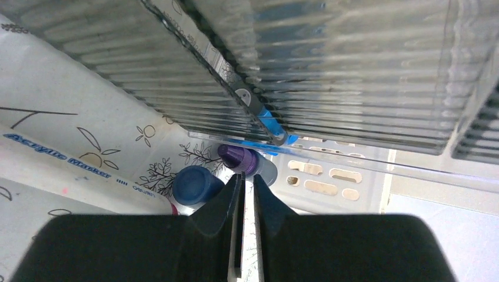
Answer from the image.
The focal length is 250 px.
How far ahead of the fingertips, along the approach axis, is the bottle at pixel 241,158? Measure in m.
0.007 m

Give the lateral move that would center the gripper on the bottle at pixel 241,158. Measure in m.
left 0.003 m

